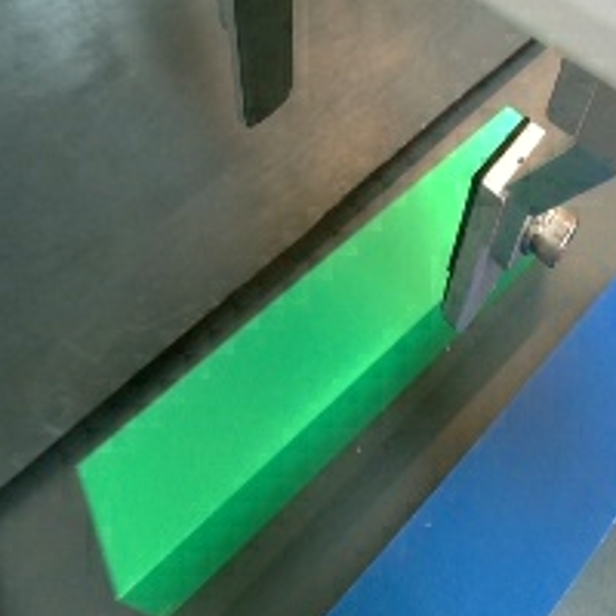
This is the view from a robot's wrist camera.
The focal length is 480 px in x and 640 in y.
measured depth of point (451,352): 8.0 inches
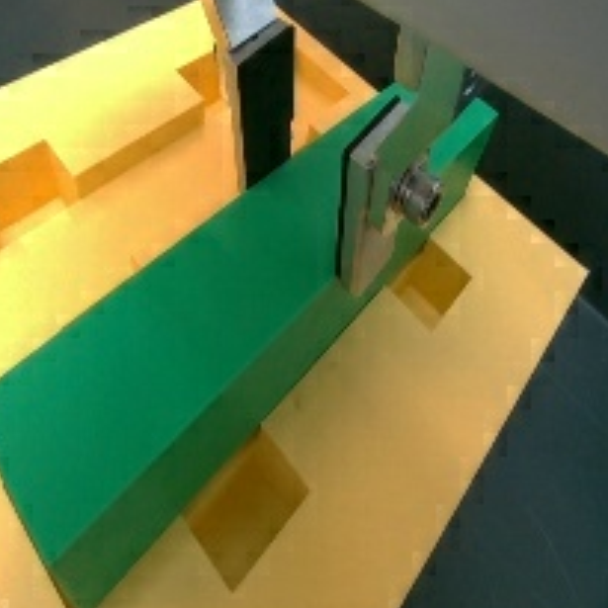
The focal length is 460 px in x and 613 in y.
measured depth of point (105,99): 8.4 inches
